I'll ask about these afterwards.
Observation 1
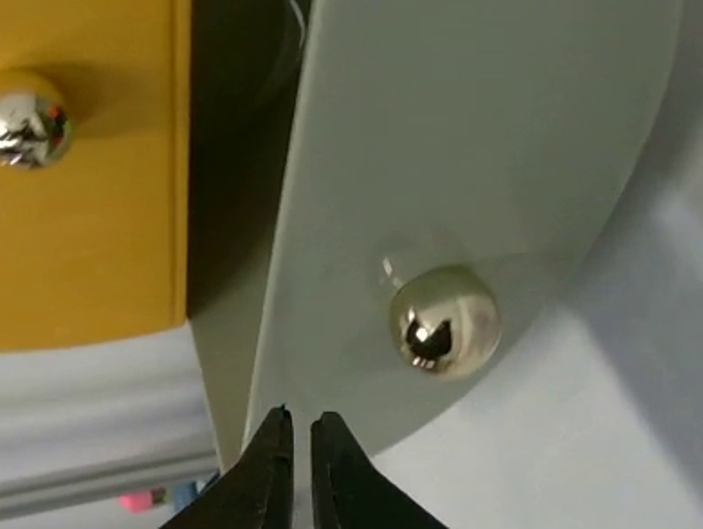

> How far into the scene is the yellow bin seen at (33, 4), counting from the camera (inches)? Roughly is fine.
I'd estimate 6 in.
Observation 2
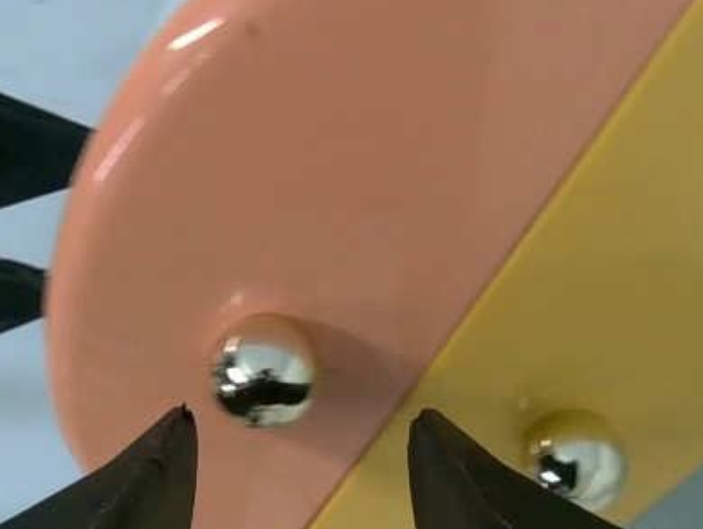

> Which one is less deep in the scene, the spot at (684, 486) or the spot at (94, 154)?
The nearer one is the spot at (94, 154).
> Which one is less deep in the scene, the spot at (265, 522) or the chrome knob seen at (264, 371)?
the chrome knob seen at (264, 371)
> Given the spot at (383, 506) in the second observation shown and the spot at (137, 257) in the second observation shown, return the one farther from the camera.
I'd go with the spot at (383, 506) in the second observation shown.
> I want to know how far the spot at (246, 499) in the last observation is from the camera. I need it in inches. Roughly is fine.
Roughly 7 in.
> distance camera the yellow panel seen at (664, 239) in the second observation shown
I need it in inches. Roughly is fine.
Somewhere near 5 in.
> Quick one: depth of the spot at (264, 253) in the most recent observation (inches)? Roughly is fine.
Its depth is about 5 in.
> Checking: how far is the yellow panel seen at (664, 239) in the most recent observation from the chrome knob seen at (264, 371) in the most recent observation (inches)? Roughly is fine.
That's roughly 3 in.
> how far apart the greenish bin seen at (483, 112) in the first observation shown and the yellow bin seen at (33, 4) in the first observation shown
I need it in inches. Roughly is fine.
Somewhere around 4 in.
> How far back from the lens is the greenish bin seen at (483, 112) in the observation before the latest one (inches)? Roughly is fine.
5 in, roughly.
